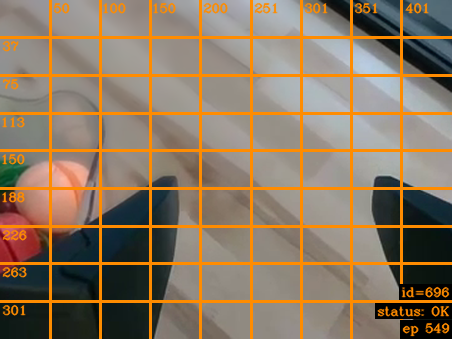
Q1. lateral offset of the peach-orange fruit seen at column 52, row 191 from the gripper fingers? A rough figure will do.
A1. Left by 140 millimeters

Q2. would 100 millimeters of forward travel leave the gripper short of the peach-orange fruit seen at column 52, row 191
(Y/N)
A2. Y

